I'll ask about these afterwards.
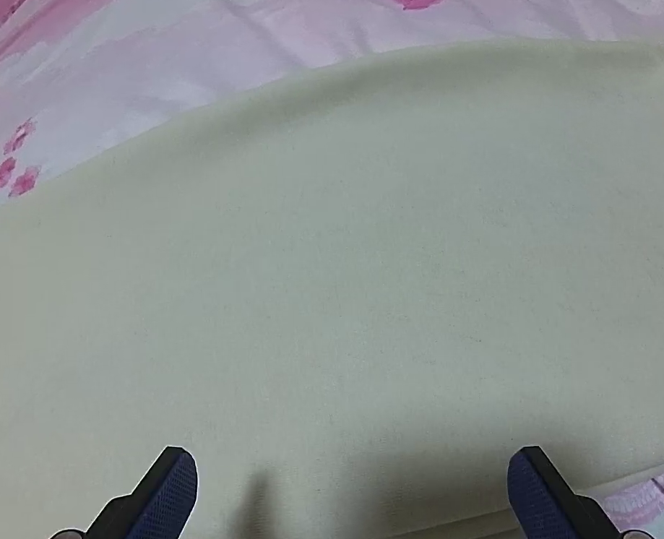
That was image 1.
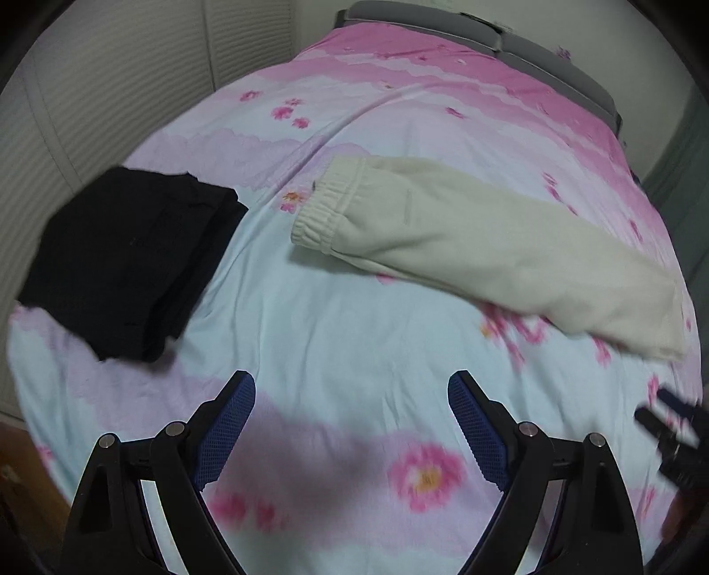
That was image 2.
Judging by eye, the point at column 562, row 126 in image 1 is 7.9 inches from the camera.
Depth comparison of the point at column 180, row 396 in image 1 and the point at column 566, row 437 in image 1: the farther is the point at column 180, row 396 in image 1.
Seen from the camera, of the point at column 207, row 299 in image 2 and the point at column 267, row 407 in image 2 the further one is the point at column 207, row 299 in image 2.
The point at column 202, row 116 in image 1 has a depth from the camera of 10.5 inches.
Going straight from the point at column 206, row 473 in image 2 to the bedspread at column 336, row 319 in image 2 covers 8.2 inches.
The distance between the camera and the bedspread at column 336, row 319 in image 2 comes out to 10.4 inches.
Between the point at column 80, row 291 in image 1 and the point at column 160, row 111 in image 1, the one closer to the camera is the point at column 80, row 291 in image 1.
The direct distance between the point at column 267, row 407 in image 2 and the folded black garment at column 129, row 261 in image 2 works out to 8.9 inches.
